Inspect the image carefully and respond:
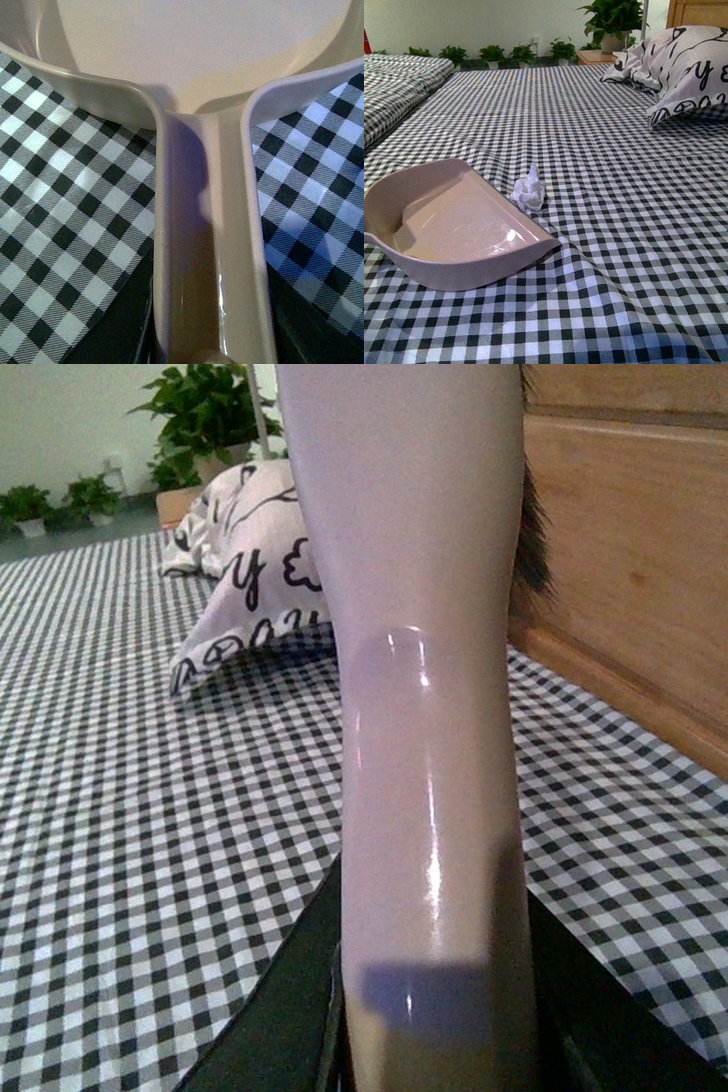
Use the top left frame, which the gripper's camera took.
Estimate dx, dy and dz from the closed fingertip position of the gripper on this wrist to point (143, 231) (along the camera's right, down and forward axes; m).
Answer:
(-0.026, 0.002, 0.048)

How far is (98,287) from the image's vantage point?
0.144 meters

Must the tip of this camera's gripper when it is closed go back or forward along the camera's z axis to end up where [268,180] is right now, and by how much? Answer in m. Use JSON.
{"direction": "forward", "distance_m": 0.057}

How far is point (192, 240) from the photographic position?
97 mm

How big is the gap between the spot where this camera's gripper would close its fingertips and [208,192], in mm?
19

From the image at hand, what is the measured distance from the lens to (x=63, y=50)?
164 mm

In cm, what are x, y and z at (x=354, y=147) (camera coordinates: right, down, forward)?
(9.2, -1.8, 16.3)

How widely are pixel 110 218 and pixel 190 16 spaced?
12.5cm

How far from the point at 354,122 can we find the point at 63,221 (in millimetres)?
165

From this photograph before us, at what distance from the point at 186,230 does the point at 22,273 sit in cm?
10.0

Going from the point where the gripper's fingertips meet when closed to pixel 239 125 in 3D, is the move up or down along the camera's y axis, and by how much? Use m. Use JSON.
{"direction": "up", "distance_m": 0.040}

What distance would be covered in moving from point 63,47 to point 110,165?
71mm

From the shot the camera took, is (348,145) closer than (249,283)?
No

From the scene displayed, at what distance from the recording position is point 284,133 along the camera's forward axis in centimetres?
16.7

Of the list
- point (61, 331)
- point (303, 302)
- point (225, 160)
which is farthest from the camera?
point (61, 331)

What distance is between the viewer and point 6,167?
0.166m

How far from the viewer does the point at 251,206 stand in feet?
0.272

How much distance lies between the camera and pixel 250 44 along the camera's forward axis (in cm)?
16.7

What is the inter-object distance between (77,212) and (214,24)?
0.130 meters

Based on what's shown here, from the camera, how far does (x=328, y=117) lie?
168mm

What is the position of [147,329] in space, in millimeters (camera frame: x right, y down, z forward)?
(-8, 34, 69)

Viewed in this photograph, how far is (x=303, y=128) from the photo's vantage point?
0.548 feet

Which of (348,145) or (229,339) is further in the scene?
(348,145)

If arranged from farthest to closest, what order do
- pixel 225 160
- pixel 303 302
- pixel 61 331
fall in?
pixel 61 331, pixel 225 160, pixel 303 302

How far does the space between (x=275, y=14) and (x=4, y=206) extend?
0.183 metres

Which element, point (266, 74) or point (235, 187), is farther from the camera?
point (266, 74)

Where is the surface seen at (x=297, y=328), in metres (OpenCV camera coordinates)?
(0.027, 0.035, 0.071)
